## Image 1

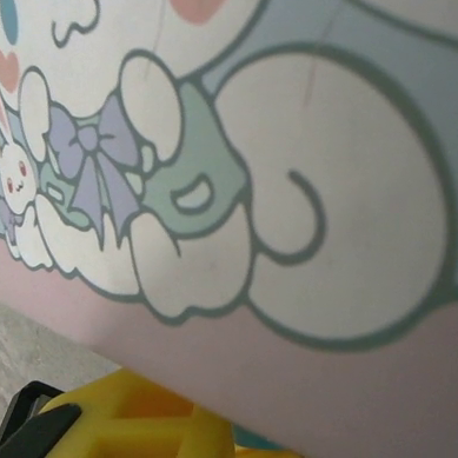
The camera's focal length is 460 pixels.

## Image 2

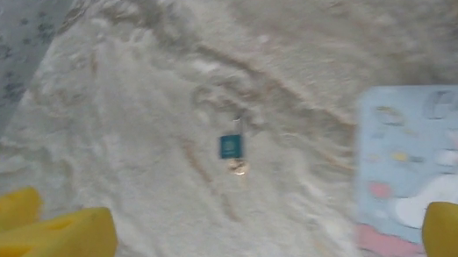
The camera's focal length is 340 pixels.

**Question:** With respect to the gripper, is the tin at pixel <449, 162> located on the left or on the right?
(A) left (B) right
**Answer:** B

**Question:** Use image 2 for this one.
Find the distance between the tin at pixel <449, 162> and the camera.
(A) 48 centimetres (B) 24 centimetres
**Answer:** B

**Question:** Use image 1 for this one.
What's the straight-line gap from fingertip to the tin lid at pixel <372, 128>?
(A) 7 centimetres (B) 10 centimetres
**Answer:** A

